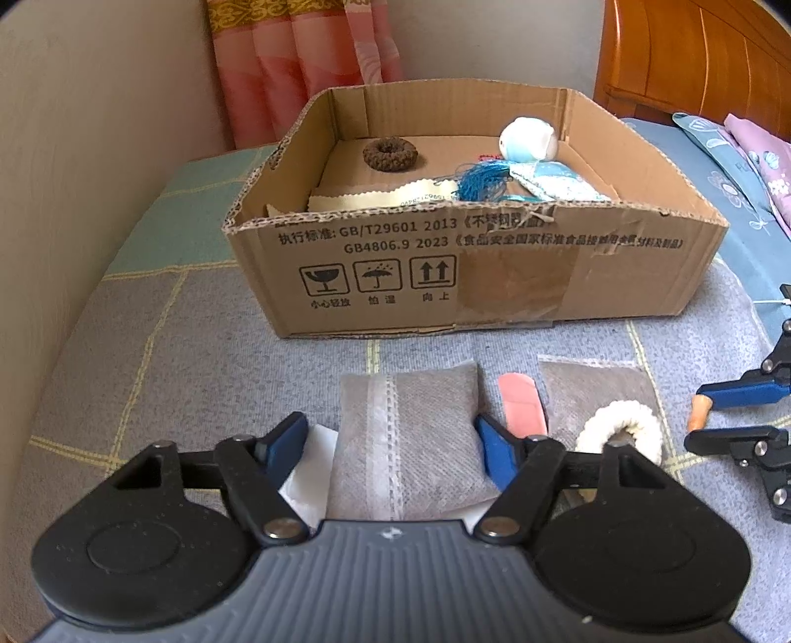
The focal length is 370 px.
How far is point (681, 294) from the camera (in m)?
0.163
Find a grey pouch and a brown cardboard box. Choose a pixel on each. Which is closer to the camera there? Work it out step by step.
Grey pouch: at (408, 452), depth ~ 13.3 cm
Brown cardboard box: at (446, 264), depth ~ 15.4 cm
Compare the depths: 13.3 < 15.4
Answer: grey pouch
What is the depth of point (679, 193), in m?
0.161
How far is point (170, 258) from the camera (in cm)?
25.6
